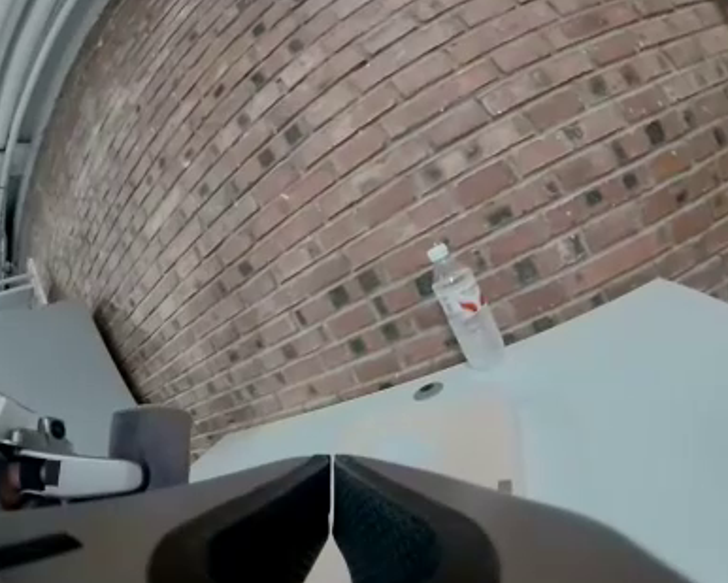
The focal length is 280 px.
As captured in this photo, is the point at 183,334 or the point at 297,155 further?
the point at 183,334

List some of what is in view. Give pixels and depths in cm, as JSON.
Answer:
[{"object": "board", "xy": [468, 436], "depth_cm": 34.3}]

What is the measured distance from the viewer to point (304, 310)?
65.0 cm

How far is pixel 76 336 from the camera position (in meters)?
0.78

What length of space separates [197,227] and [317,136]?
40.9 centimetres

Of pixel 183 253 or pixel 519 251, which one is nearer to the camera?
pixel 519 251

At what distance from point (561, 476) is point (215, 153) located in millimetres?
873

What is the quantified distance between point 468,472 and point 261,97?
798mm

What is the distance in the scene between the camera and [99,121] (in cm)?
73.5

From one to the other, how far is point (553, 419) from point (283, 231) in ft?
1.96

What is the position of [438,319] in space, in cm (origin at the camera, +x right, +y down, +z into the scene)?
(15.1, 5.6, 56.8)

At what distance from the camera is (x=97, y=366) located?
801 mm

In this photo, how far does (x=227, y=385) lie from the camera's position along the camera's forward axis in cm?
78.1

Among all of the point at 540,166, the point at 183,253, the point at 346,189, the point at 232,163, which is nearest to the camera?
the point at 540,166

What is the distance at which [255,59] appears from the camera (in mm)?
550

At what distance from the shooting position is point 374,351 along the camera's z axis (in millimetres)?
622

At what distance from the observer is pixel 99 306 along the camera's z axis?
0.94 metres

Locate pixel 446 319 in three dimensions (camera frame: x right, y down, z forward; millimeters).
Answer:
(165, 55, 564)
